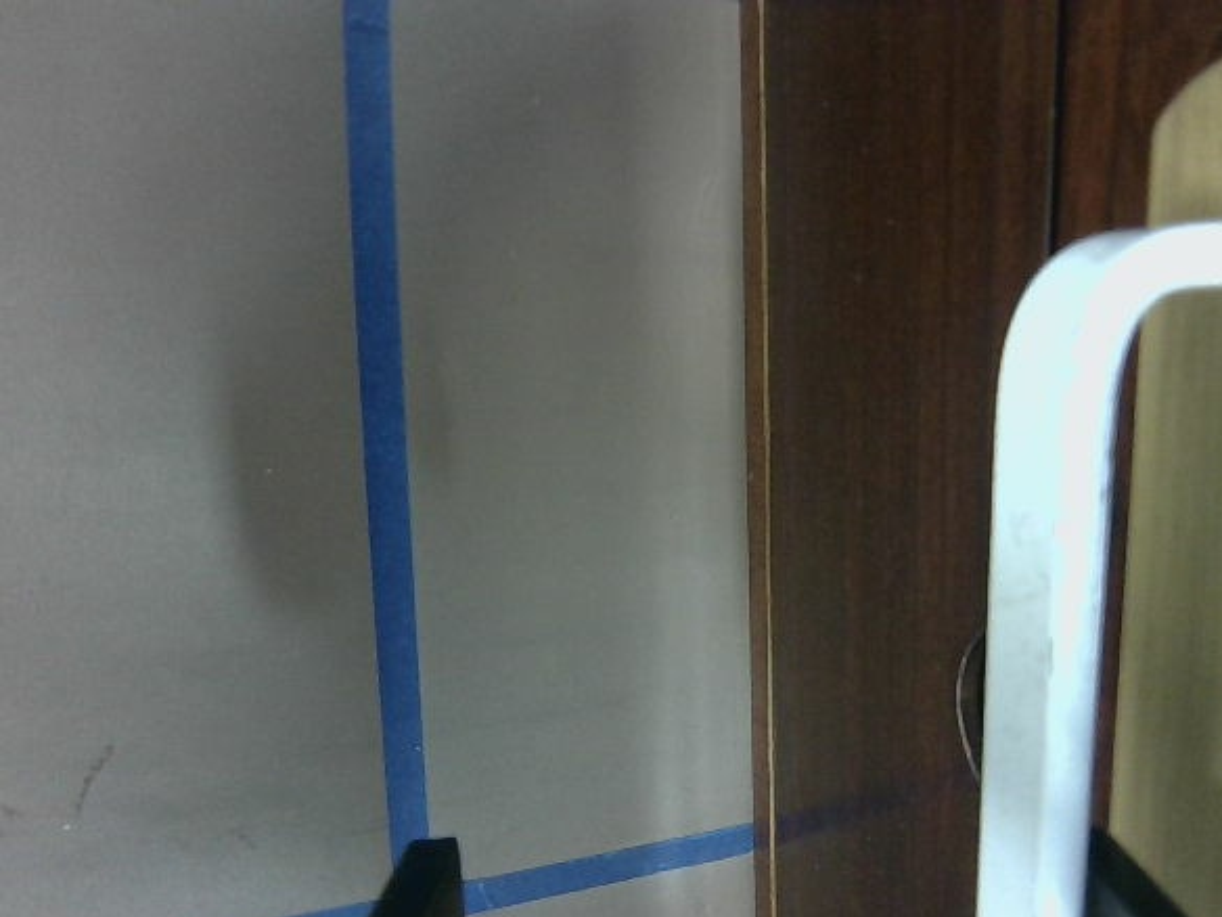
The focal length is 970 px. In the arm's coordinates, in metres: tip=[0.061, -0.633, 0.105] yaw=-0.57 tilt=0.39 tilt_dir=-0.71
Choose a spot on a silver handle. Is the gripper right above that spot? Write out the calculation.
Silver handle: pixel (1043, 629)
Spot straight below the gripper: (567, 656)
Error right in the image ≈ 0.018 m
Error up in the image ≈ 0.048 m
Image right, in the arm's axes = (cos(yaw), sin(yaw)) = (cos(-0.57), sin(-0.57)) = (0.842, -0.540)
Image up, in the arm's axes = (-sin(yaw), cos(yaw)) = (0.540, 0.842)
Move = error right × image right + error up × image up = 0.018 × (0.842, -0.540) + 0.048 × (0.540, 0.842) = (0.041, 0.031) m
Goal = tip + move = (0.061, -0.633) + (0.041, 0.031) = (0.102, -0.602) m
Distance to move = √(0.041² + 0.031²) = 0.051 m
Lined up (within 0.02 m)? 0.051 ≥ 0.02, so no
